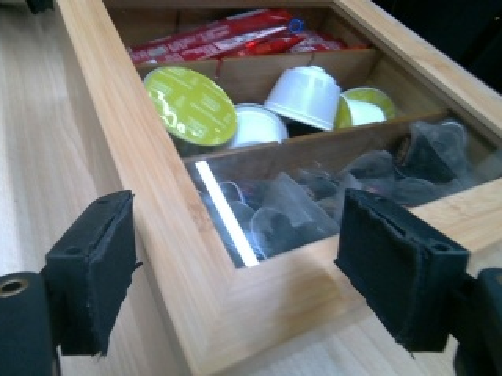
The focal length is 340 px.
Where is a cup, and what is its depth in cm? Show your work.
Location: (305, 96)
Edge pixels: (276, 83), (335, 103)
Span in pixels = √((335 - 276)² + (103 - 83)²) = 62 px
True span ≈ 3.8 cm
Depth = focal length · true span / span in pixels = 340 · 3.8 / 62 = 20.8 cm
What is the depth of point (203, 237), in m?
0.116
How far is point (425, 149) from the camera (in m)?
0.189
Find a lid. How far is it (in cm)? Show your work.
Location: (190, 101)
Edge pixels: (155, 70), (226, 141)
Span in pixels = √((226 - 155)² + (141 - 70)²) = 100 px
True span ≈ 5.3 cm
Depth = focal length · true span / span in pixels = 340 · 5.3 / 100 = 18.0 cm
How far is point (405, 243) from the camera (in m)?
0.070
